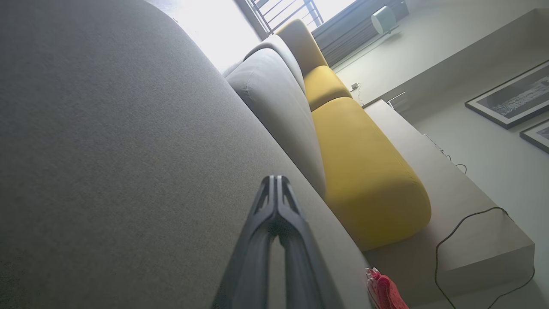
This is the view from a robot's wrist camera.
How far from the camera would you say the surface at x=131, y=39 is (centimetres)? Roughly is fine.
The camera sees the surface at x=131, y=39 at a depth of 25 cm.
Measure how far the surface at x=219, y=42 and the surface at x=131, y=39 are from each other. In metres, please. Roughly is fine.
The Euclidean distance from the surface at x=219, y=42 to the surface at x=131, y=39 measures 1.53 m.
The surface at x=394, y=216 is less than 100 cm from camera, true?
yes
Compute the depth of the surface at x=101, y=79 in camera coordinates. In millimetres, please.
From where the picture was taken, the surface at x=101, y=79 is about 189 mm away.
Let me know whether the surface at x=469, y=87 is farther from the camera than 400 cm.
no
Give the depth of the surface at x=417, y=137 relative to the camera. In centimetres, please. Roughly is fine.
Seen from the camera, the surface at x=417, y=137 lies at a depth of 125 cm.
